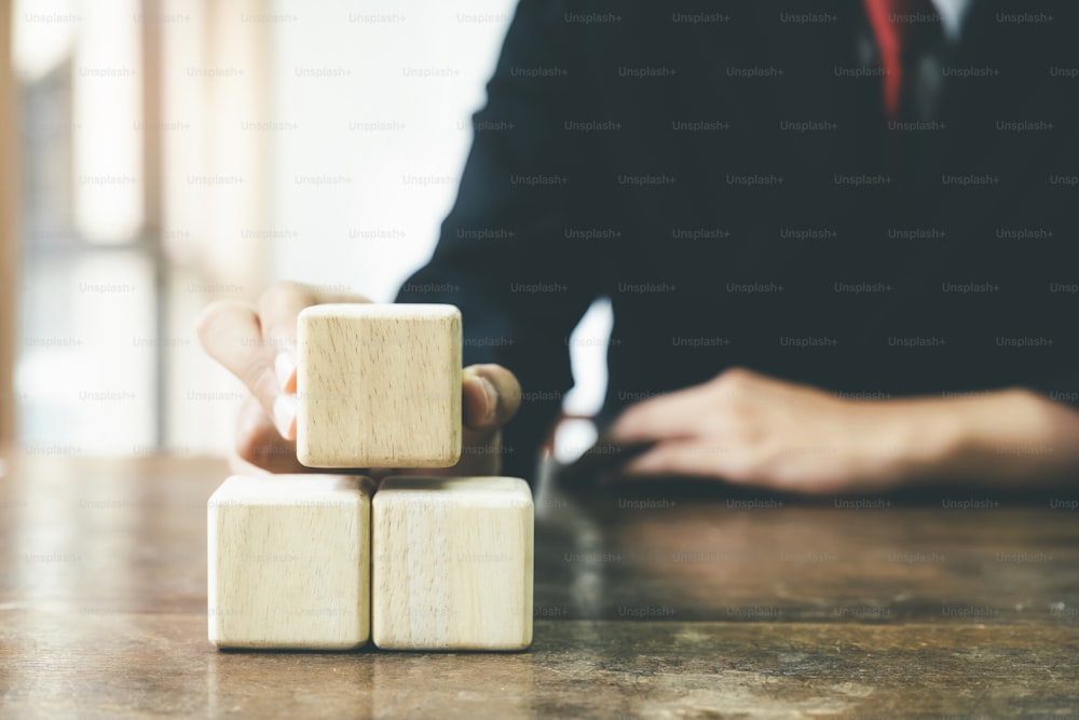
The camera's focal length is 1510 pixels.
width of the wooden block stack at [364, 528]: 4 inches
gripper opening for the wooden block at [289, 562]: 2 inches
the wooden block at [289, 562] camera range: 16 inches
